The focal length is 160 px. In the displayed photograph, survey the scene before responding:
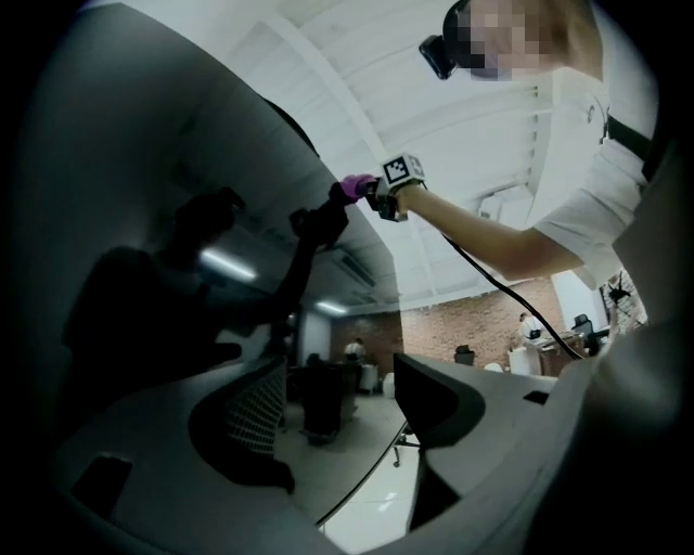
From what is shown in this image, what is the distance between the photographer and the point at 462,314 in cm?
383.5

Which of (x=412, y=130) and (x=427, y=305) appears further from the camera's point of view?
(x=427, y=305)

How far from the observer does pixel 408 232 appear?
2290mm

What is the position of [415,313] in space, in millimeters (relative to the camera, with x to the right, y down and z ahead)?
(2032, 1081, 4487)

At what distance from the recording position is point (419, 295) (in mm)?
4384

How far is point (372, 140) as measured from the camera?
110.4 centimetres

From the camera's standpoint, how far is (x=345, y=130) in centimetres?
114.1

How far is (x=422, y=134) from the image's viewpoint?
1.132m

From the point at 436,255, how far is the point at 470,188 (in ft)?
4.610

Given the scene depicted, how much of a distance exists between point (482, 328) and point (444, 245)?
2.789 metres

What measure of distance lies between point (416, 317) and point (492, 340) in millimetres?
2143

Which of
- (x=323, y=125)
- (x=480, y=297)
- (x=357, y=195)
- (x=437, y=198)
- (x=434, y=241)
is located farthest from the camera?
(x=480, y=297)

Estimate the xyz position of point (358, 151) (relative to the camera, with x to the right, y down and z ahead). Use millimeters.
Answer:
(116, -1179, 1310)

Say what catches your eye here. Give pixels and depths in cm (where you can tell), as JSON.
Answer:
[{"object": "distant cloth", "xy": [355, 185], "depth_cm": 41.3}, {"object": "screen", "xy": [163, 271]}]

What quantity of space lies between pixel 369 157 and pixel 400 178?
1.409 meters

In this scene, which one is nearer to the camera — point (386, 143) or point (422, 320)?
point (386, 143)

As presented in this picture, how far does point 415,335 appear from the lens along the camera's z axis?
13.848 ft

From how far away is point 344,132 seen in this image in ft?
3.794
